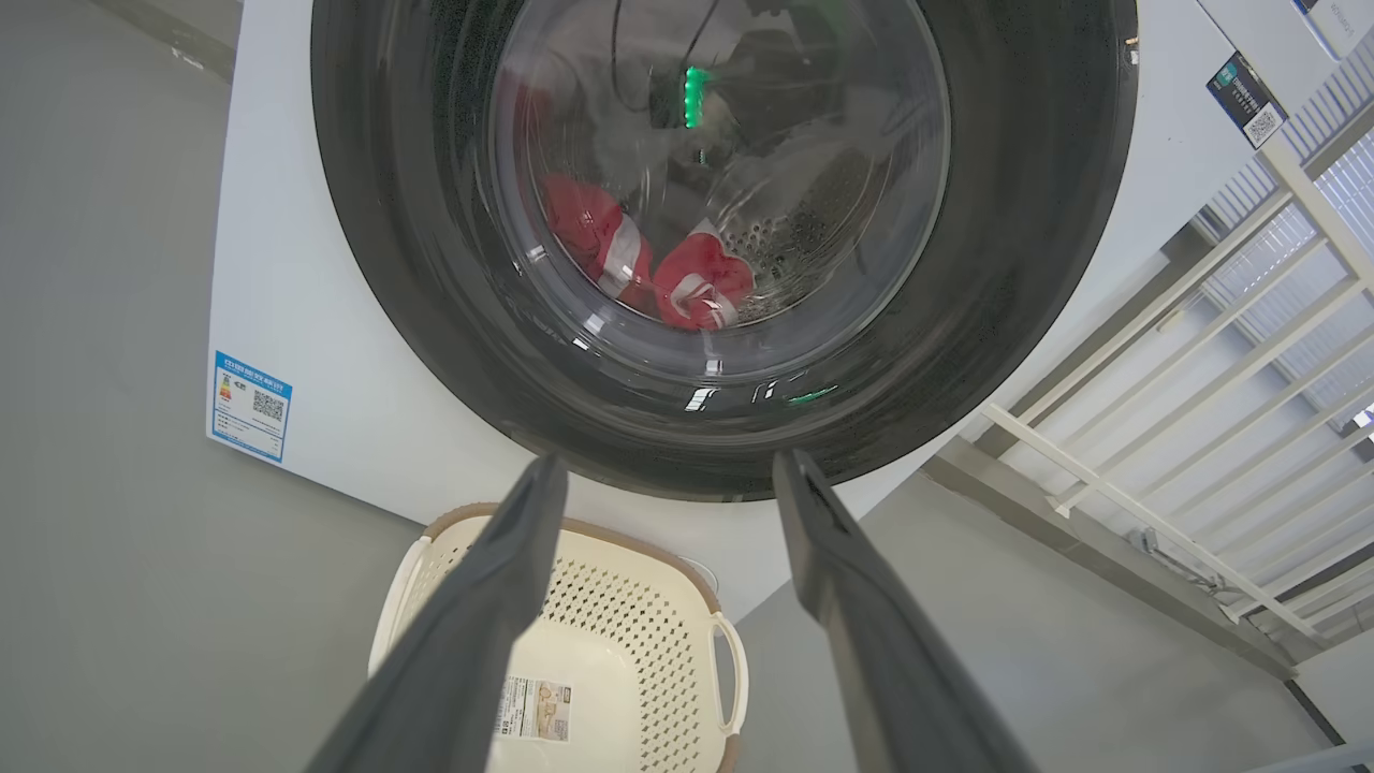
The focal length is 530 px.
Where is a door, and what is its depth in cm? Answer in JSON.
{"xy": [408, 270], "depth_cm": 33.8}
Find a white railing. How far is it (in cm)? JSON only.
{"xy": [1254, 359], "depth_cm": 116.2}
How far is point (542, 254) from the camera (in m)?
0.387
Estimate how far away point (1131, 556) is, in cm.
142.5
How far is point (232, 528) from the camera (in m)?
0.443
